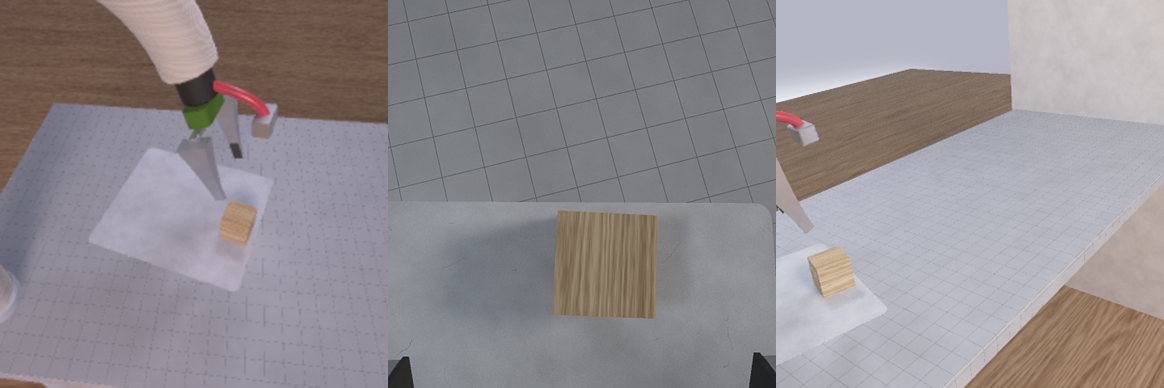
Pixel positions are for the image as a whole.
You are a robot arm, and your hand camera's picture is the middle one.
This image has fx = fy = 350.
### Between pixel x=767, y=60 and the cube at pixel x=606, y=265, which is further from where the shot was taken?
pixel x=767, y=60

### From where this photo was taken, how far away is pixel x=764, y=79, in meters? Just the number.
0.237

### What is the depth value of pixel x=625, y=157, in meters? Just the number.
0.225

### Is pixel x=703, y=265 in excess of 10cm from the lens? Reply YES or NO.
YES

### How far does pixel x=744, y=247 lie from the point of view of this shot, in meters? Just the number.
0.221

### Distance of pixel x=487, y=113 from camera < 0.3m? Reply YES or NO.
YES

